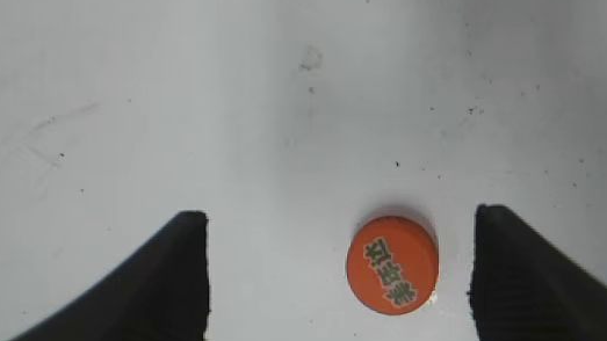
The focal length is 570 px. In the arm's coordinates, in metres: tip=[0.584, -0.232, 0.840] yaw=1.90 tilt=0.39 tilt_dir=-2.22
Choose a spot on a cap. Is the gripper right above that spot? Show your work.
Cap: pixel (391, 265)
Going straight down, the gripper lands at: (384, 185)
Offset right in the image ≈ 0.003 m
Offset up in the image ≈ -0.026 m
Image right, in the arm's axes = (cos(yaw), sin(yaw)) = (cos(1.90), sin(1.90)) = (-0.323, 0.946)
Image up, in the arm's axes = (-sin(yaw), cos(yaw)) = (-0.946, -0.323)
Move = offset right × image right + offset up × image up = 0.003 × (-0.323, 0.946) + (-0.026) × (-0.946, -0.323) = (0.024, 0.011) m
Goal = tip + move = (0.584, -0.232) + (0.024, 0.011) = (0.608, -0.221) m
Distance to move = √(0.024² + 0.011²) = 0.026 m
Lined up (within 0.02 m)? 0.026 ≥ 0.02, so no
